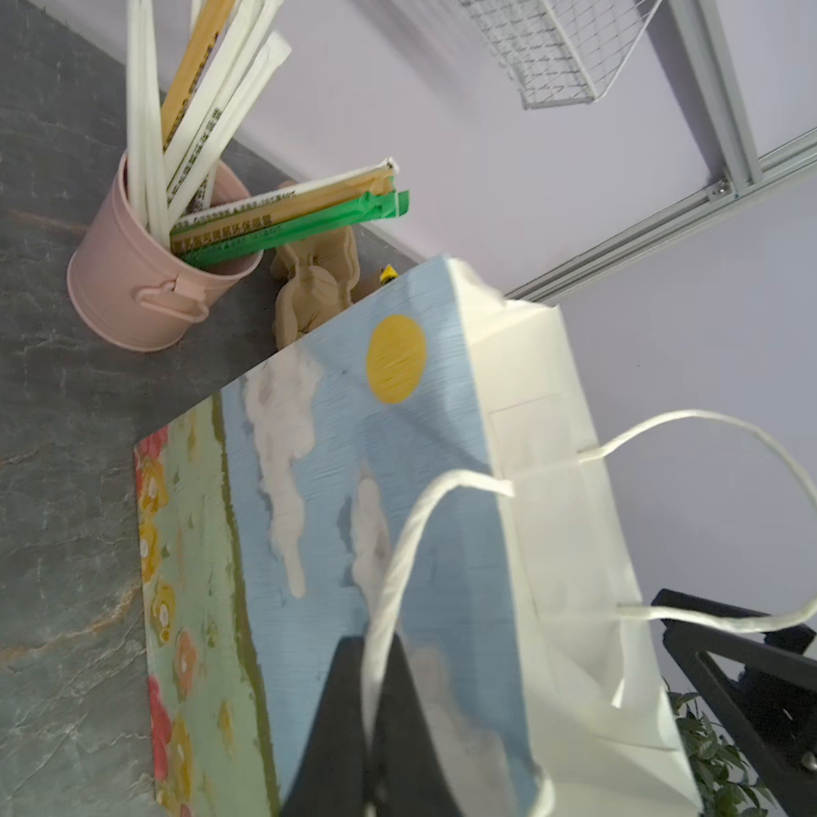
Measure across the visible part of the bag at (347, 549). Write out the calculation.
Physical span ≈ 28.1 cm
Endpoints: (141, 562), (621, 533)
Apparent span = sqrt((621 - 141)^2 + (562 - 533)^2) = 481 px
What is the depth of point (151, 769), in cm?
28.4
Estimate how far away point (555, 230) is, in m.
0.734
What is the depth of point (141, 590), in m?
0.308
